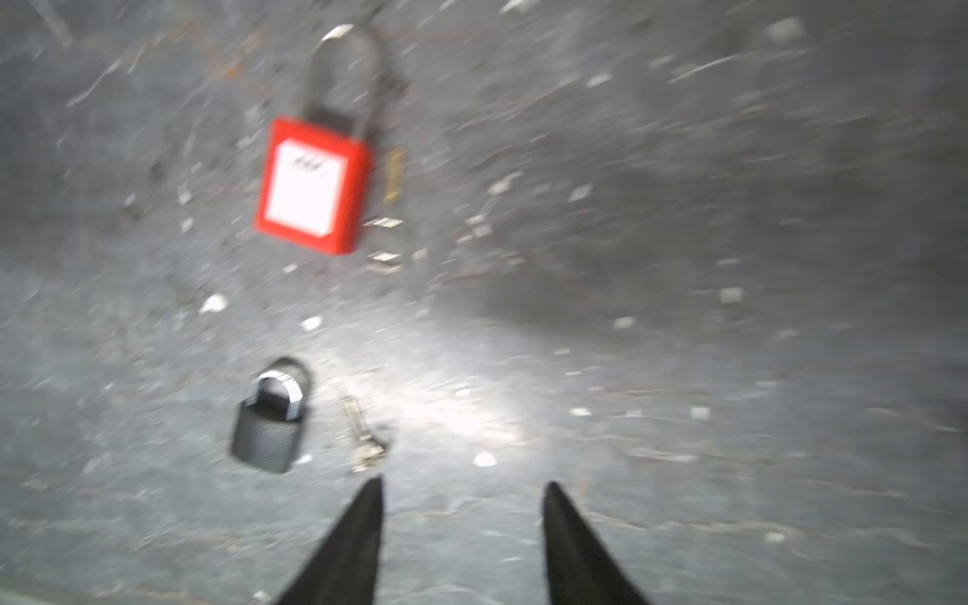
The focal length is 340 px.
Query: If a hook dragged the black padlock at x=270, y=421 horizontally until it lined up with the picture's centre, would it move right or left?
Result: right
Query: If y increases upward from the bottom of the image, is the y of the black padlock at x=270, y=421 minus the y of the red padlock at x=317, y=162 positive or negative?
Result: negative
Query: Suppose a robot drags the black padlock at x=270, y=421 a little to the left. Relative to the image, is that away from the centre or toward the centre?
Result: away from the centre
